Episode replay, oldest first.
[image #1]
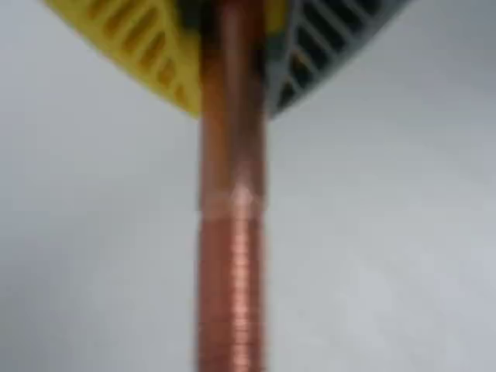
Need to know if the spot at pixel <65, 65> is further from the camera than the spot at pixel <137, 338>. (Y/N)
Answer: N
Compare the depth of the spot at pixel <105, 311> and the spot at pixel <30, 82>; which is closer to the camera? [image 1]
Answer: The spot at pixel <30, 82>
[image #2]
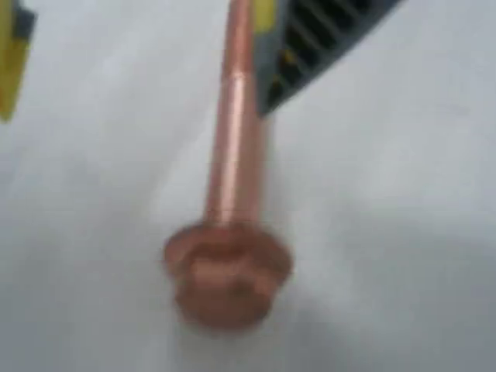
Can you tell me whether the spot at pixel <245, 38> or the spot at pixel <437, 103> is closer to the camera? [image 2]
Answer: The spot at pixel <245, 38>
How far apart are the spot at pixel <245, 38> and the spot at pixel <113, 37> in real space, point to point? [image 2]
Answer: About 51 millimetres
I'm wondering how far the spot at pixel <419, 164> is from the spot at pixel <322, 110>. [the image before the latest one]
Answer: About 81 millimetres
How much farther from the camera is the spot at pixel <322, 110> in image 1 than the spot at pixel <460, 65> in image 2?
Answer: 86 millimetres
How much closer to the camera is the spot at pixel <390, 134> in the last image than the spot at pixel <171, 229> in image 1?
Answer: 85 millimetres
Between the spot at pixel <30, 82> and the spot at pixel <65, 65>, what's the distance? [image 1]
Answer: About 23 millimetres
